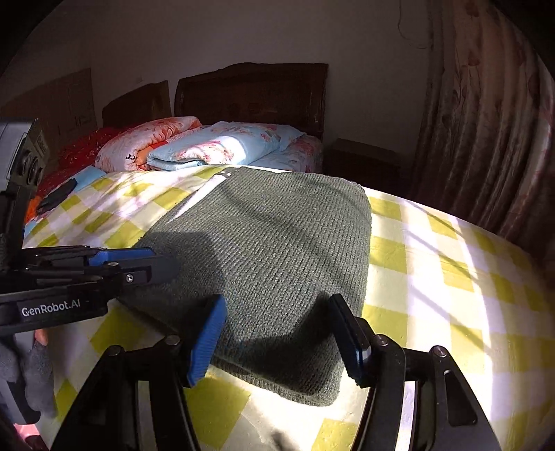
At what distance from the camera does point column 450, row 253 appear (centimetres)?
Maybe 23.2 centimetres.
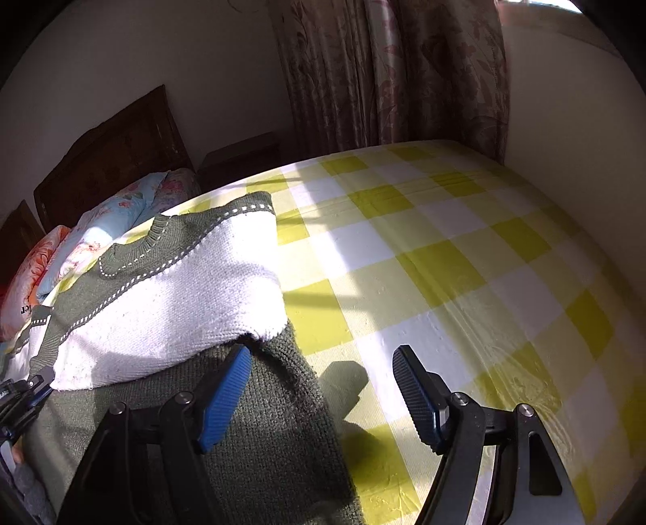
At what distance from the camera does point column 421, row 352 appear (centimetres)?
Maybe 14.3 centimetres.
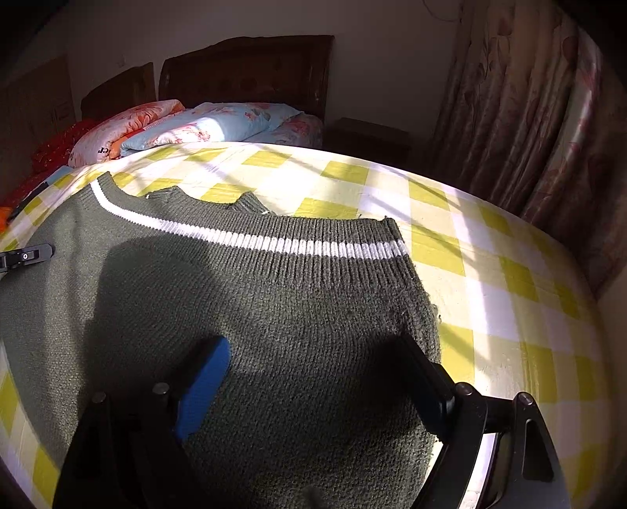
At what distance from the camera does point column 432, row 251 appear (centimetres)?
Maybe 20.7 centimetres.
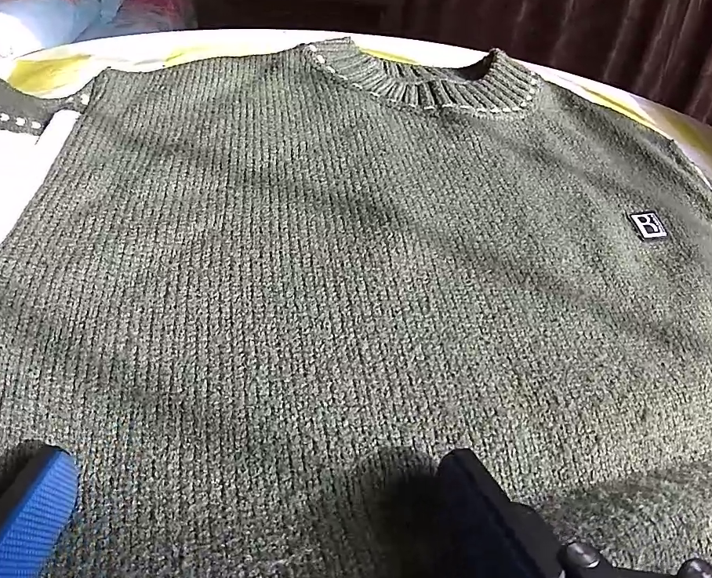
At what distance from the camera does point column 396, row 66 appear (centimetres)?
Maybe 28.6 centimetres.
